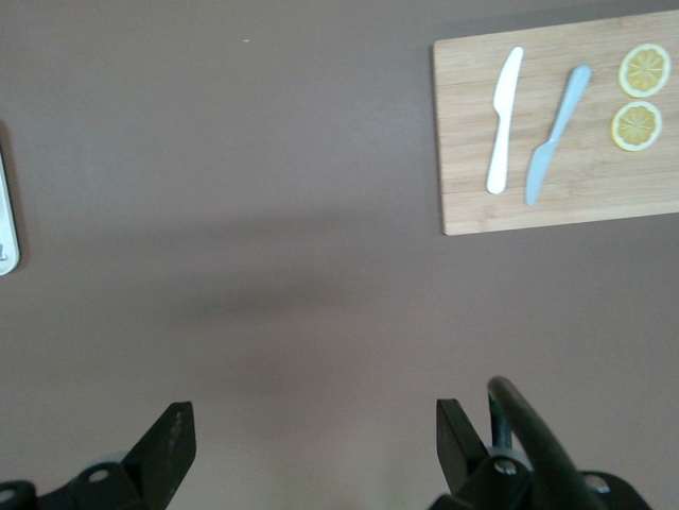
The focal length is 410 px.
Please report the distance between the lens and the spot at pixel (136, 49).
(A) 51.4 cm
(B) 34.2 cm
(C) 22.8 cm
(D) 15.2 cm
(A)
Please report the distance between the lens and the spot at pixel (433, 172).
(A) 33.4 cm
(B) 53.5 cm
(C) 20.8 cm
(B)
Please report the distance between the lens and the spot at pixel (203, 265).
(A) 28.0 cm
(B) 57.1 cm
(B)
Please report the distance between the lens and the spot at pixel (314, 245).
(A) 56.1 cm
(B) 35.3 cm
(A)
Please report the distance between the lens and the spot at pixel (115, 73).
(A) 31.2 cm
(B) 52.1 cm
(B)
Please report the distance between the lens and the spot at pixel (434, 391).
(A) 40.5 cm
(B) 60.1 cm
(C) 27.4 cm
(B)
